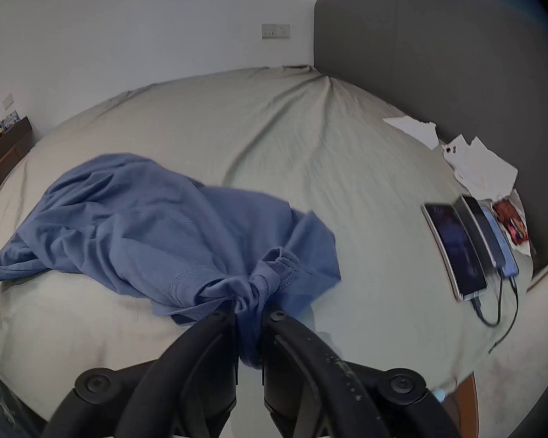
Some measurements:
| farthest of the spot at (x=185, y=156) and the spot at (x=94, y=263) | The spot at (x=185, y=156). |
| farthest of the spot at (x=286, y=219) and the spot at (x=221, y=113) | The spot at (x=221, y=113). |
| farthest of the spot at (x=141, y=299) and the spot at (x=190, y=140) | The spot at (x=190, y=140). |
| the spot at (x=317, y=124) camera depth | 42.0 cm. |
